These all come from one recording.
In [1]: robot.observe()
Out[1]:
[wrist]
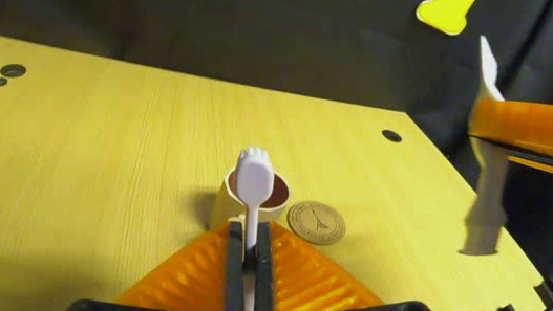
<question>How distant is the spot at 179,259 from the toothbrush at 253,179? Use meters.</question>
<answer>0.046 metres</answer>
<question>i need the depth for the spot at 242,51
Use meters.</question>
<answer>0.639 metres</answer>
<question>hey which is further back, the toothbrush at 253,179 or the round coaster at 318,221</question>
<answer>The round coaster</answer>
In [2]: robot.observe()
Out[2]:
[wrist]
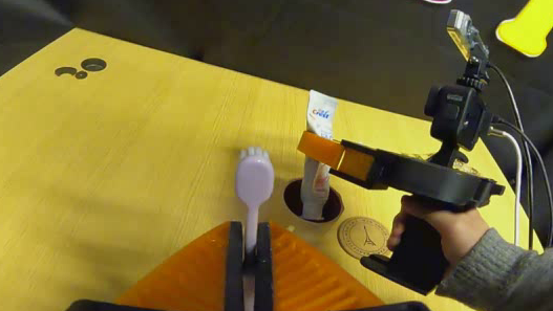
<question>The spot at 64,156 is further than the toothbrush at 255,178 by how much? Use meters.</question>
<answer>0.272 metres</answer>
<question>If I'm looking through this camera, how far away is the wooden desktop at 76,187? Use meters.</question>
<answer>0.381 metres</answer>
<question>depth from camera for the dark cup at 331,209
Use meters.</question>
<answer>0.501 metres</answer>
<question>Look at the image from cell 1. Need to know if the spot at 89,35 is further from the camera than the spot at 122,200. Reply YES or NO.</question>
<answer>YES</answer>
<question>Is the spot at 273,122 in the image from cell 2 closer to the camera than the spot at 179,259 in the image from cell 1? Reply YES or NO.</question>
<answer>NO</answer>
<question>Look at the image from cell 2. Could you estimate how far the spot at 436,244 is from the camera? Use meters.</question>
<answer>0.254 metres</answer>
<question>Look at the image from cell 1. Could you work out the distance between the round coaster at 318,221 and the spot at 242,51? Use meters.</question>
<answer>0.400 metres</answer>
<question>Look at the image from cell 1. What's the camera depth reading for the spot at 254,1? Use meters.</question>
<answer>0.550 metres</answer>
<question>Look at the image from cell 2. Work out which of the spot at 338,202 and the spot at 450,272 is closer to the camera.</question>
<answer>The spot at 450,272</answer>
